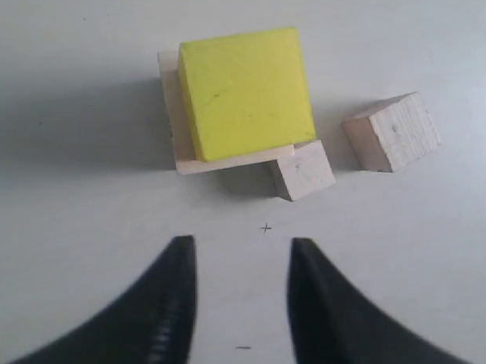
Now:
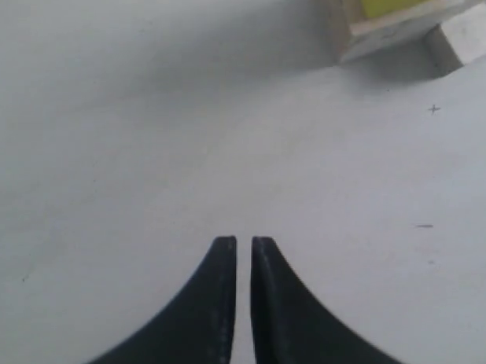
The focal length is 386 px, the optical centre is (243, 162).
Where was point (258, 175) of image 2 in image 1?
[71, 286]
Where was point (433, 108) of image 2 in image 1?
[265, 227]
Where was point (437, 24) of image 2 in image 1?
[274, 159]
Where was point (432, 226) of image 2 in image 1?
[251, 345]
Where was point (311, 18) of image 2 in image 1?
[155, 115]
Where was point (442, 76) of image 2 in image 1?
[278, 196]
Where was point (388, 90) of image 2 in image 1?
[226, 203]
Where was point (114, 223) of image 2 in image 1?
out of view
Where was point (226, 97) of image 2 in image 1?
[43, 191]
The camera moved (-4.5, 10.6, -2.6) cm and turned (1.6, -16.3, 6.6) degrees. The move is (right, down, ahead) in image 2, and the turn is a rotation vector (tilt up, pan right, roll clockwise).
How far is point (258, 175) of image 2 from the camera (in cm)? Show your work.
Match in image 1: (71, 286)
Lens distortion: small
Without the rotation = (71, 286) rotated by (-1.6, 16.3, -6.6) degrees = (204, 300)
Parallax in y = 300 - 175 = 125 px
Pixels from centre = 300 - 162 = 138 px
Depth = (focal length * move down - pixels from centre * move ahead) / parallax = (386 * 10.6 - 138 * (-2.6)) / 125 = (4091.6 - (-358.8)) / 125 = 4450.4 / 125 = 35.6 cm
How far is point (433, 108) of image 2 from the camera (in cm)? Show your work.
Match in image 1: (265, 227)
Lens distortion: small
Without the rotation = (265, 227) rotated by (-1.6, 16.3, -6.6) degrees = (389, 233)
Parallax in y = 233 - 108 = 125 px
Pixels from centre = 233 - 162 = 71 px
Depth = (focal length * move down - pixels from centre * move ahead) / parallax = (386 * 10.6 - 71 * (-2.6)) / 125 = (4091.6 - (-184.6)) / 125 = 4276.2 / 125 = 34.2 cm
